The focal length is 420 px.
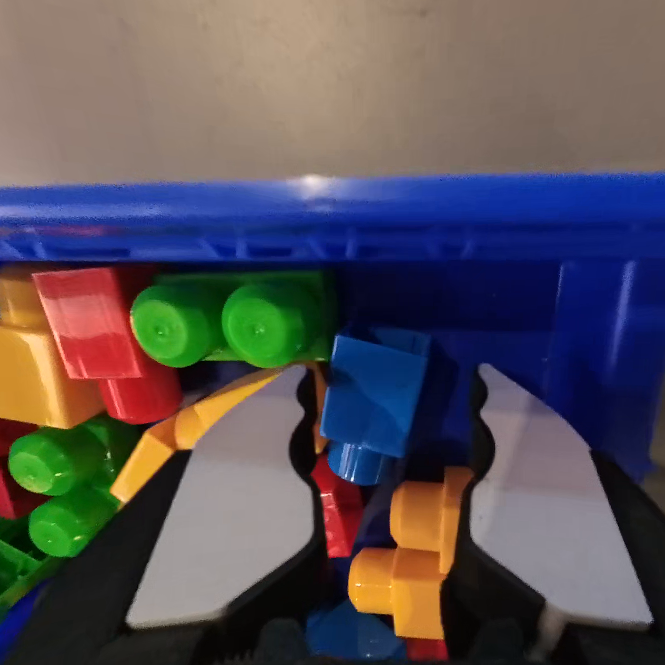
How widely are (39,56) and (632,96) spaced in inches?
7.92

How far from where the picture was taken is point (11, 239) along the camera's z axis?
0.097 m

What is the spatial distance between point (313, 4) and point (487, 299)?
0.108 meters

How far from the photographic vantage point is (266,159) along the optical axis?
0.555 feet

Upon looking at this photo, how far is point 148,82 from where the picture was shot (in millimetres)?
176

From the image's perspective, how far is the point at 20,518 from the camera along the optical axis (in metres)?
0.216

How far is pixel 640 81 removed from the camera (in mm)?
130

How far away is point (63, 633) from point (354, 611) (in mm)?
152

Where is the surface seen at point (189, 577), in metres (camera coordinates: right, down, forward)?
(-0.022, 0.039, 0.065)

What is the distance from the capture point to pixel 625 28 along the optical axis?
12.9 cm

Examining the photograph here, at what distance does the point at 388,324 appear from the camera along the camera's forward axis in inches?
6.49

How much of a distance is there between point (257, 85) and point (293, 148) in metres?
0.022

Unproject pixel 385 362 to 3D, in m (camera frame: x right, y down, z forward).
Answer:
(0.018, 0.011, 0.136)

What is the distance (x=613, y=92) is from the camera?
133 mm

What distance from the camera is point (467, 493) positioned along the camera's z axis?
0.074m

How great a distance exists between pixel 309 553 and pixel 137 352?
0.116 meters

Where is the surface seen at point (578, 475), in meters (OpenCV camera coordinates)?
(0.049, 0.029, 0.075)
